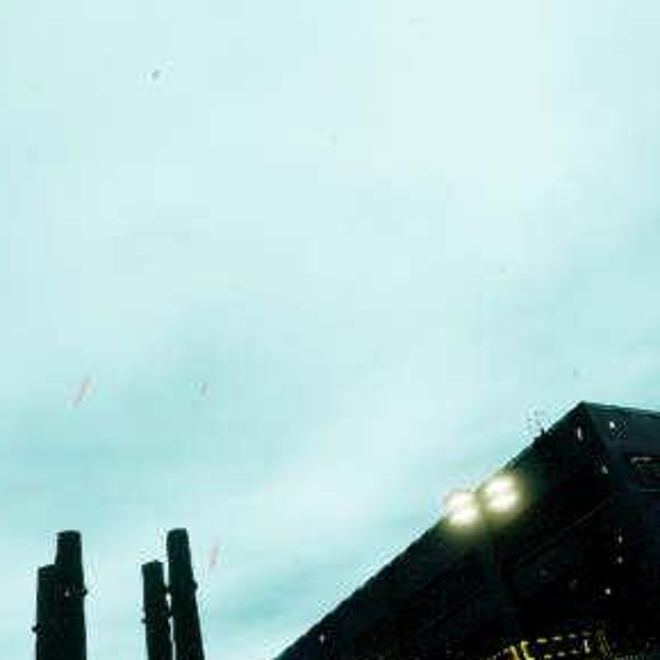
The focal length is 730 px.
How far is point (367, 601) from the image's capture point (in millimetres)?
41214

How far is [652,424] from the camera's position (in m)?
31.8

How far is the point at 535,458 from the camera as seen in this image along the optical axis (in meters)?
31.8

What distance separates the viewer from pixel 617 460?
2827 centimetres

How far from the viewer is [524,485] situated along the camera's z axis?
32.1m
